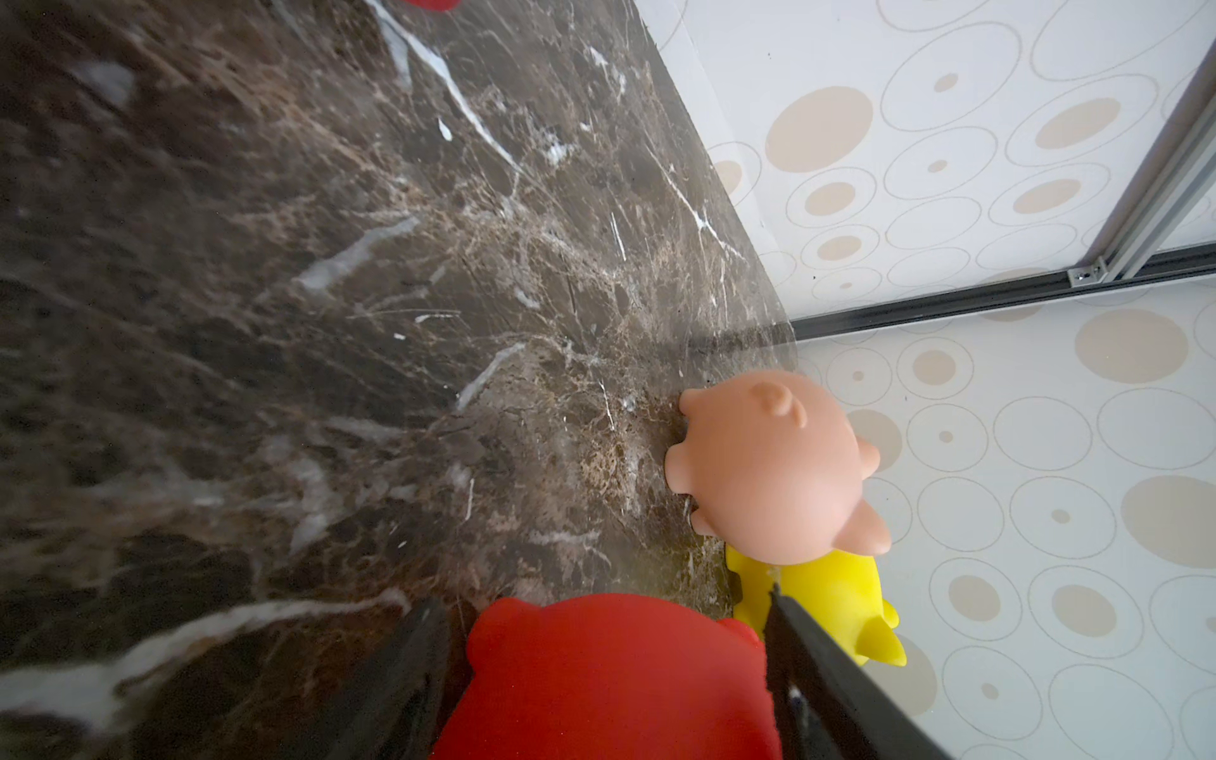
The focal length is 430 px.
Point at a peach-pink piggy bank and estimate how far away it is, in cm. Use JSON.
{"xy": [770, 463], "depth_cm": 22.9}
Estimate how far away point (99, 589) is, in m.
0.07
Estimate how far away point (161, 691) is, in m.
0.08
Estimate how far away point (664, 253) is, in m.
0.30
